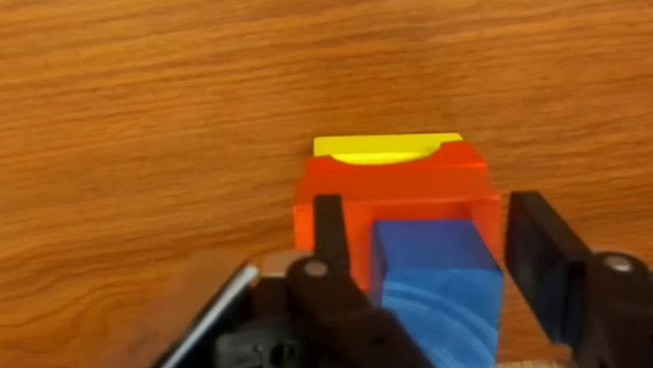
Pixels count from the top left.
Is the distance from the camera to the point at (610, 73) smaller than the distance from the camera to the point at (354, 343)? no
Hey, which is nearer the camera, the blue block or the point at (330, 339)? the point at (330, 339)
